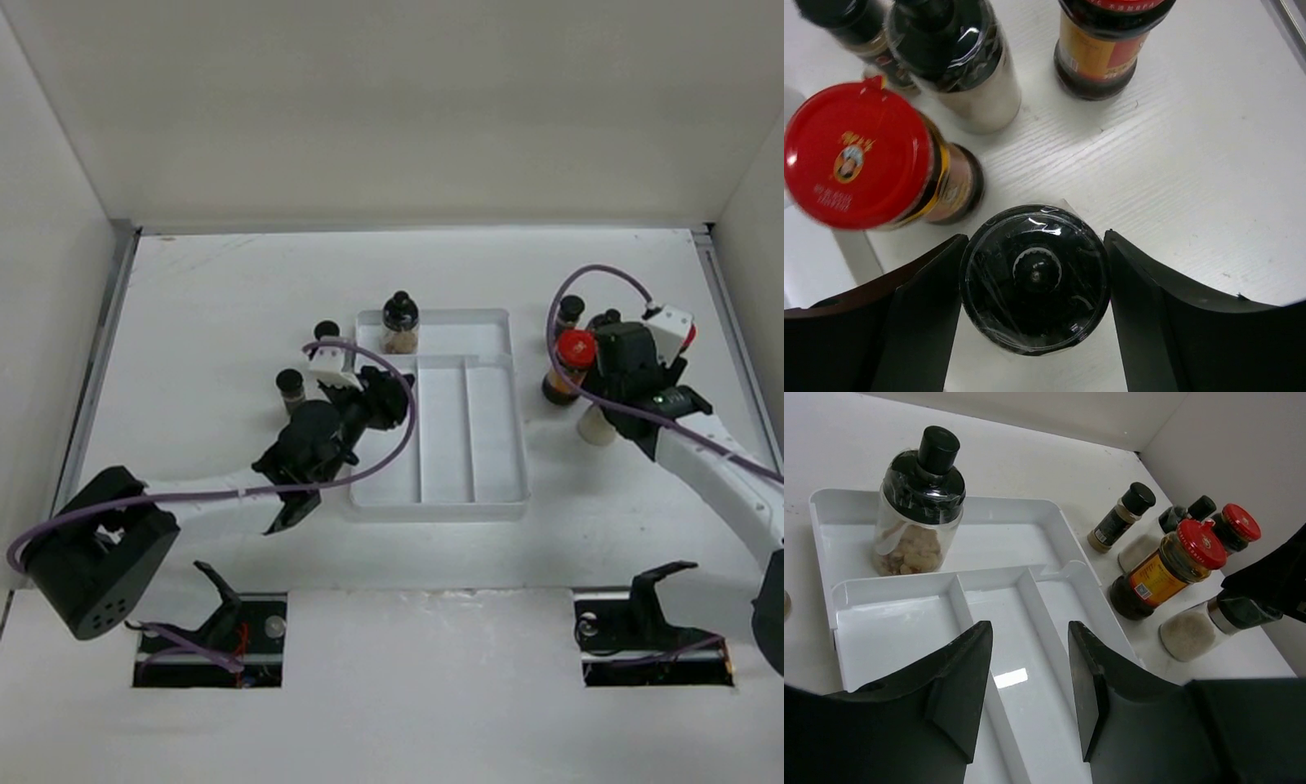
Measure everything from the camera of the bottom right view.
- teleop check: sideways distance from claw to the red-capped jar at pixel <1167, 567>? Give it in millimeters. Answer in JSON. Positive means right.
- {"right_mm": 149}
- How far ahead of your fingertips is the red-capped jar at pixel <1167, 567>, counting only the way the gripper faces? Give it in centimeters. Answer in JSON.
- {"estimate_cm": 16.6}
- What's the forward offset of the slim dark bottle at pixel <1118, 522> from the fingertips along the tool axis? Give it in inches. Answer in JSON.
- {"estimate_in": 10.6}
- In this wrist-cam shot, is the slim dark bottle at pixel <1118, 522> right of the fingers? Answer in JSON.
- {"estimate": true}
